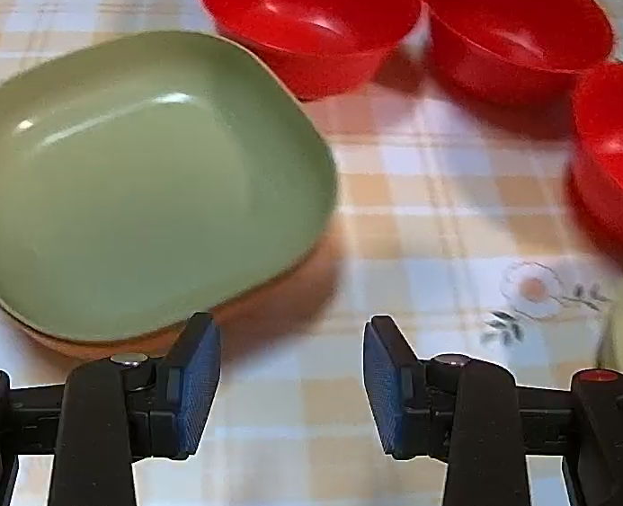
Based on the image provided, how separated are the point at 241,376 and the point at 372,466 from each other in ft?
0.200

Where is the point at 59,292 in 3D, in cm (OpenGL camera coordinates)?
(-10.0, -1.7, -25.7)

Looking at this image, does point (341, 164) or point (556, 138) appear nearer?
point (341, 164)

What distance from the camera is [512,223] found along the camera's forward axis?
12.59 inches

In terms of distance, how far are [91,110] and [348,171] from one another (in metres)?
0.127

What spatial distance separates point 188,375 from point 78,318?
0.518 ft

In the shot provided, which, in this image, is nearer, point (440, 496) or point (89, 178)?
point (440, 496)

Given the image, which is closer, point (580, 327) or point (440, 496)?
point (440, 496)

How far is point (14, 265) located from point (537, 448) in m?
0.220

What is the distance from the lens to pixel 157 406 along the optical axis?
0.099m

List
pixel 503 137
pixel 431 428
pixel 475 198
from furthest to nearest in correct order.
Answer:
1. pixel 503 137
2. pixel 475 198
3. pixel 431 428

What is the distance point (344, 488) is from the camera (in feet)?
0.778

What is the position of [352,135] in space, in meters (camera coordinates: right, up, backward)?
(0.021, 0.060, -0.340)

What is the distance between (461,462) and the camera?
0.252 ft

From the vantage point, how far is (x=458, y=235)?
31.1 centimetres

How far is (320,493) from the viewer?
0.768 ft

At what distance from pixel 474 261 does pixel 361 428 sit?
98 millimetres

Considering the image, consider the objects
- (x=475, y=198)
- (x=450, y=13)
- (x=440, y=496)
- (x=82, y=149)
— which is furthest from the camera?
(x=450, y=13)

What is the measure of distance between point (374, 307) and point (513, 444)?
203 millimetres

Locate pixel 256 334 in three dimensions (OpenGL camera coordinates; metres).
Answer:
(-0.022, -0.033, -0.269)

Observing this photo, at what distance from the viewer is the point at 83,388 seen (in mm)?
93

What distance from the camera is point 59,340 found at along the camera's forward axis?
8.62 inches

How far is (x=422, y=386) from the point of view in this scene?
4.29 inches
